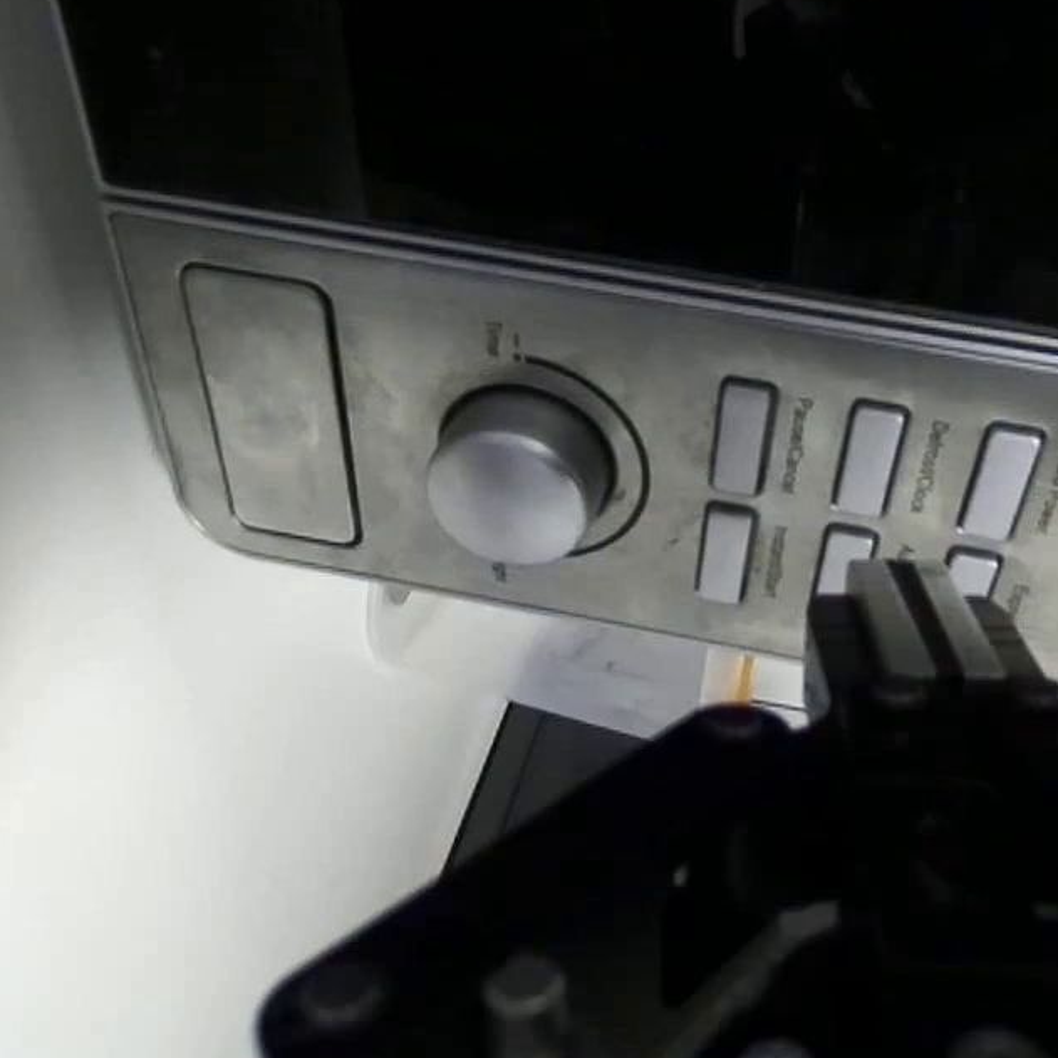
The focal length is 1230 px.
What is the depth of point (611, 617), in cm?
24.2
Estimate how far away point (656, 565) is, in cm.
23.0
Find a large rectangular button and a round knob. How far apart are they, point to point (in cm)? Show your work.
Large rectangular button: pixel (265, 336), depth: about 21.3 cm
Round knob: pixel (518, 470), depth: about 20.8 cm
Gap in the image plane: about 5.0 cm
Depth gap = 21.3 - 20.8 = 0.5 cm
Total distance = sqrt(gap in the image plane^2 + depth gap^2) = sqrt(5.0^2 + 0.5^2) = 5.0 cm
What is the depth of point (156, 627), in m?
0.275
